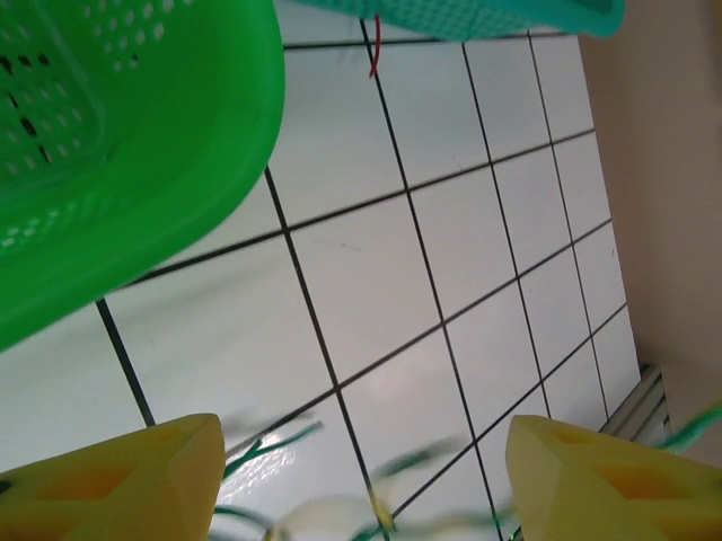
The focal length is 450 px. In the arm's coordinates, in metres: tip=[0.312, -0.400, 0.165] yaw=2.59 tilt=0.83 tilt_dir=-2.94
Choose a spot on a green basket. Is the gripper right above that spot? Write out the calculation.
Green basket: pixel (141, 106)
Spot straight below the gripper: (164, 361)
Error right in the picture: about -0.021 m
Error up in the picture: about 0.109 m
Picture right, in the arm's axes = (cos(yaw), sin(yaw)) = (cos(2.59), sin(2.59)) = (-0.852, 0.524)
Picture up, in the arm's axes = (-sin(yaw), cos(yaw)) = (-0.524, -0.852)
Move = error right * picture right + error up * picture up = -0.021 * (-0.852, 0.524) + 0.109 * (-0.524, -0.852) = (-0.039, -0.104) m
New position = tip + move = (0.312, -0.400) + (-0.039, -0.104) = (0.273, -0.504) m
Distance to move = sqrt((-0.039)^2 + (-0.104)^2) = 0.111 m
Lined up (within 0.02 m)? 0.111 >= 0.02, so no
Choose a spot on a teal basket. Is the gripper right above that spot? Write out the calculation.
Teal basket: pixel (445, 19)
Spot straight below the gripper: (164, 361)
Error right in the picture: about 0.148 m
Error up in the picture: about 0.208 m
Picture right, in the arm's axes = (cos(yaw), sin(yaw)) = (cos(2.59), sin(2.59)) = (-0.852, 0.524)
Picture up, in the arm's axes = (-sin(yaw), cos(yaw)) = (-0.524, -0.852)
Move = error right * picture right + error up * picture up = 0.148 * (-0.852, 0.524) + 0.208 * (-0.524, -0.852) = (-0.235, -0.100) m
New position = tip + move = (0.312, -0.400) + (-0.235, -0.100) = (0.077, -0.500) m
Distance to move = sqrt((-0.235)^2 + (-0.100)^2) = 0.255 m
Lined up (within 0.02 m)? 0.255 >= 0.02, so no
